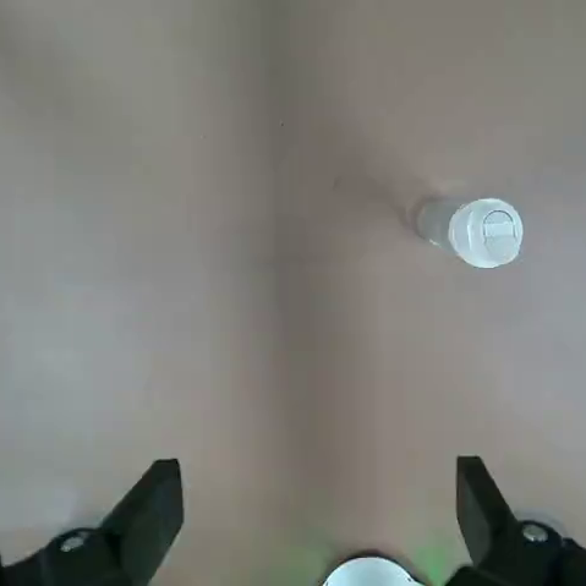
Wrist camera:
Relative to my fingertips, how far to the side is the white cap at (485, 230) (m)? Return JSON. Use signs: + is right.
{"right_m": 0.118}
